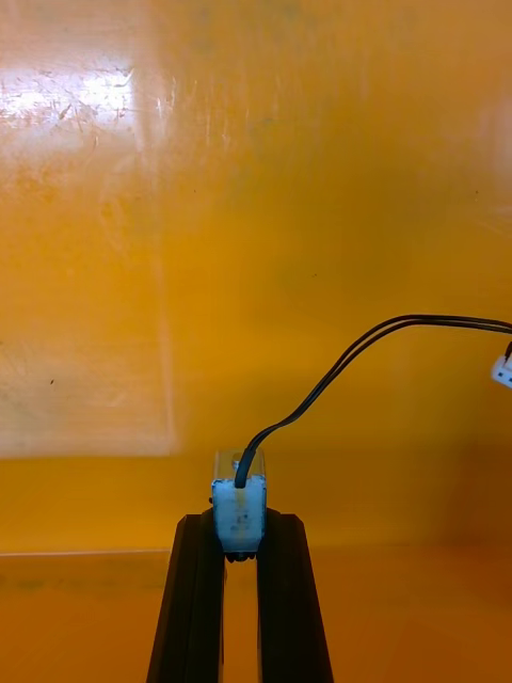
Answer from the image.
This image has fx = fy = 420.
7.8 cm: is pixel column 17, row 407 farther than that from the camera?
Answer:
Yes.
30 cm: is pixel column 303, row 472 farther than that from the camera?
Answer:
No.
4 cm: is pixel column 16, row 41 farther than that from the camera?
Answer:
Yes.
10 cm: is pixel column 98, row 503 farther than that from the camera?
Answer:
Yes.
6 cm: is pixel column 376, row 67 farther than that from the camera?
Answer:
Yes.
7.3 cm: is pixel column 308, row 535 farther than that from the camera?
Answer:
Yes.
